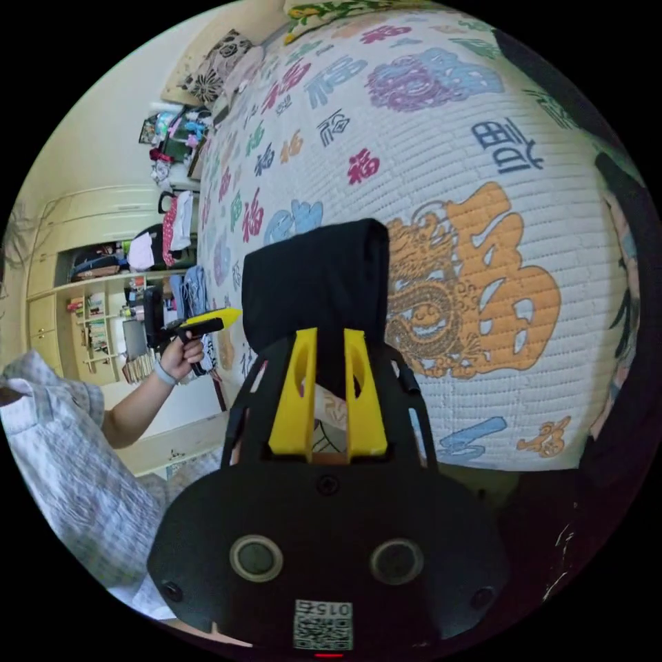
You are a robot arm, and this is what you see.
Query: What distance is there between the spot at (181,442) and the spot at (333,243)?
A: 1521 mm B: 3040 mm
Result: B
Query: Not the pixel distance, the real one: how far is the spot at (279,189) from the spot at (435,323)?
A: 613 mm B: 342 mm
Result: B
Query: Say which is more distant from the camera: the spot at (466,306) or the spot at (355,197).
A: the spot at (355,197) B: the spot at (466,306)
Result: A
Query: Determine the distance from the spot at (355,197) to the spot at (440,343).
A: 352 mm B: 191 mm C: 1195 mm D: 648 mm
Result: B
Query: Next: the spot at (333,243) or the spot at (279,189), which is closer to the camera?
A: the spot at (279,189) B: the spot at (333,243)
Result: B
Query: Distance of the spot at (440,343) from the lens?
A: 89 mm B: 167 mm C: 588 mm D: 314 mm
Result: B
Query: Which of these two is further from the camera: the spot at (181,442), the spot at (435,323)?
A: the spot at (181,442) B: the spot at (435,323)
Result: A
